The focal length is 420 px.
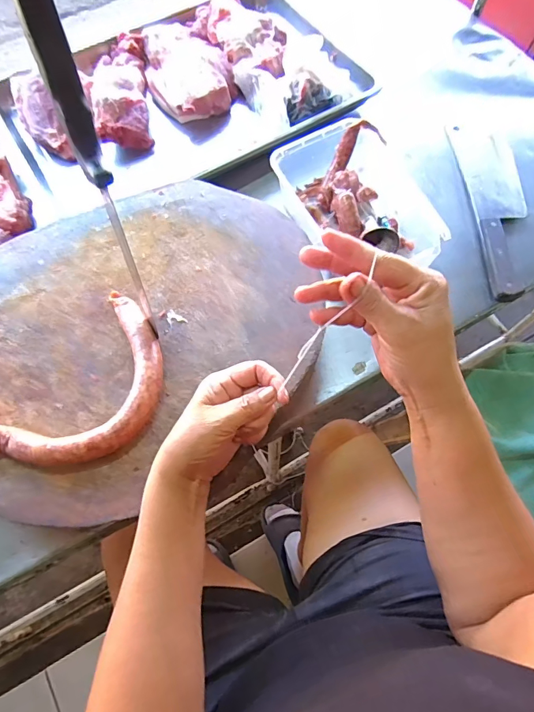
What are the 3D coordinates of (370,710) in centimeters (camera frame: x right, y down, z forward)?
(6.0, 20.5, 23.1)

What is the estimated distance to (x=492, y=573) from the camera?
1.051 feet

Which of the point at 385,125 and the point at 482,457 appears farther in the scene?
the point at 385,125

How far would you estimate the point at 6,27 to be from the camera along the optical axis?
6.933 ft

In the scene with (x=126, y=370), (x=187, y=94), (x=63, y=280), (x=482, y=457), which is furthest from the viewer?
(x=187, y=94)

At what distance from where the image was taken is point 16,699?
0.920m

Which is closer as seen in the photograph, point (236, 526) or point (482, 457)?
point (482, 457)

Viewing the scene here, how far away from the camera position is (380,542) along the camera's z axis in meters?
0.493

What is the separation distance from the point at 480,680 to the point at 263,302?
0.380 meters

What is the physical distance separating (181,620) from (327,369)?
33.6cm

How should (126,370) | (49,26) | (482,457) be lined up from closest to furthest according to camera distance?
(49,26) < (482,457) < (126,370)

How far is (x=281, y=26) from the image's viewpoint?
802 mm

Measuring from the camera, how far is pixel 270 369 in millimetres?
365

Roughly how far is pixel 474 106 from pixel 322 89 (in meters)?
0.290

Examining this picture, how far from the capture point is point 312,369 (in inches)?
21.42

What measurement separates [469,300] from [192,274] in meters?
0.389

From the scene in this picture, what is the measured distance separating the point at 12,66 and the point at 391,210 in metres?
2.453

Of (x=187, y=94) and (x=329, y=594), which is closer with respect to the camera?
(x=329, y=594)

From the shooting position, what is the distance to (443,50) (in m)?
0.855

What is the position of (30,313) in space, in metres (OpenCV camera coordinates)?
(-0.271, -0.048, 0.475)

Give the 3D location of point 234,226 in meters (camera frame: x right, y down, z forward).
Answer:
(-0.042, -0.164, 0.536)

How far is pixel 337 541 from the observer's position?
1.717ft

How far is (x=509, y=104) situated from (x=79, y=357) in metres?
0.830
